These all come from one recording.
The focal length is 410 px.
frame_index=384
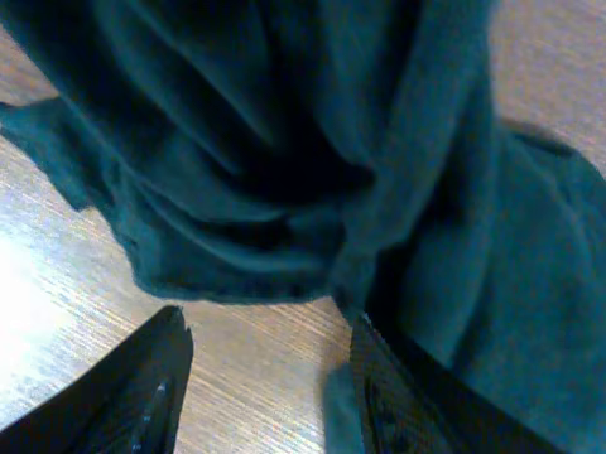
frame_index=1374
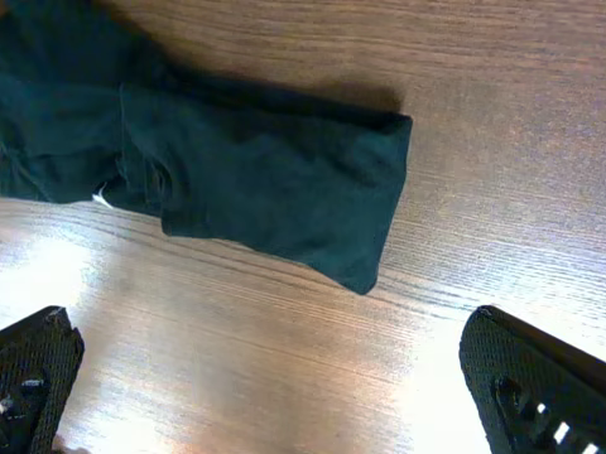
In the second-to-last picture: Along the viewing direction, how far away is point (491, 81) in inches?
7.7 inches
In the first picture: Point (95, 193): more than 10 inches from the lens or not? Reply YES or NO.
NO
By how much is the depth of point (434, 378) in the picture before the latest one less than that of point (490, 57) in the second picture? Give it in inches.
7.6 inches
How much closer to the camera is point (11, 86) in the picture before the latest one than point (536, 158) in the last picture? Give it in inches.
3.6 inches
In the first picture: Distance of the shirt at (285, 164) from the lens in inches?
7.2 inches
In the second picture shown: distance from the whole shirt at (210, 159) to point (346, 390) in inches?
9.0 inches
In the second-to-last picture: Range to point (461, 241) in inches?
7.1 inches
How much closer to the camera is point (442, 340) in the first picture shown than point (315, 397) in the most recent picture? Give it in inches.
7.5 inches
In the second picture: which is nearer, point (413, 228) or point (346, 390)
point (413, 228)
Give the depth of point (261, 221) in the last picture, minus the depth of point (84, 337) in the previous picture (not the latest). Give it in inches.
4.5 inches
